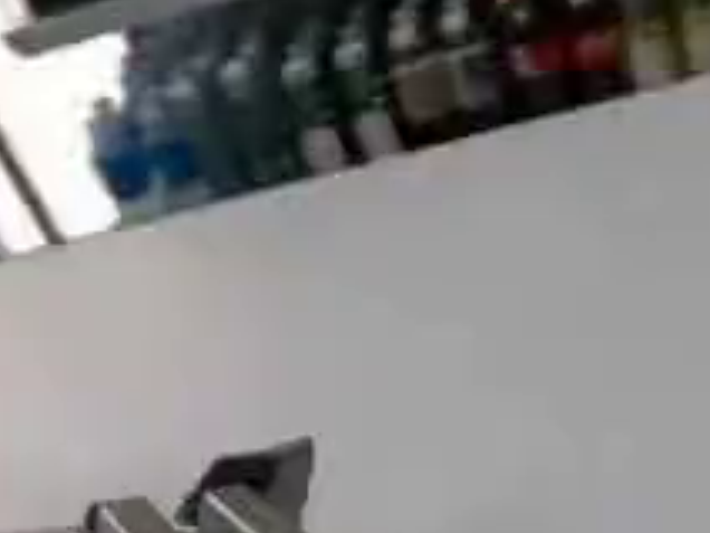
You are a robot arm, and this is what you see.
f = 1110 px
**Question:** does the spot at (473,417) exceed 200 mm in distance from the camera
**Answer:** Yes.

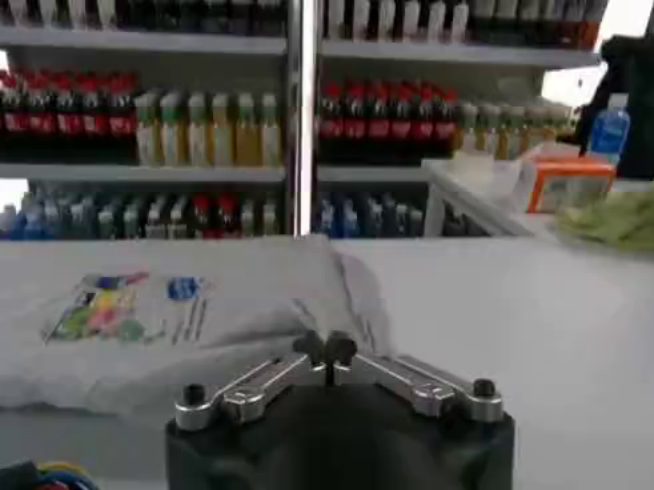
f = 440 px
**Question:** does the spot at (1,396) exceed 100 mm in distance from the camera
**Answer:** Yes.

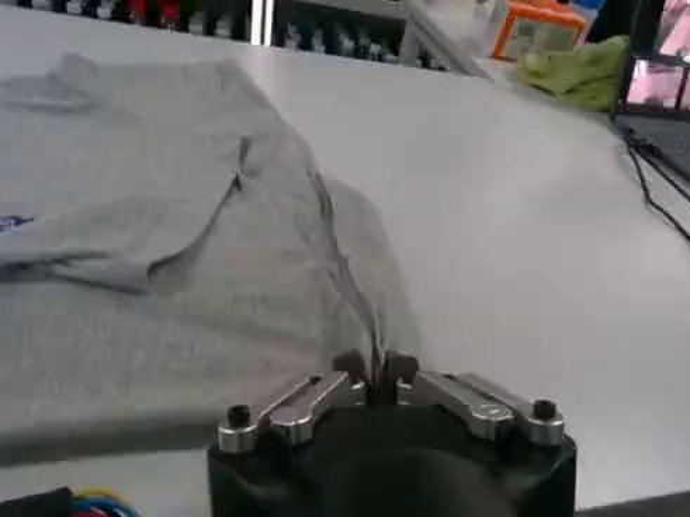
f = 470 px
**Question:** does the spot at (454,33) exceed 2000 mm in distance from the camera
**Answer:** No.

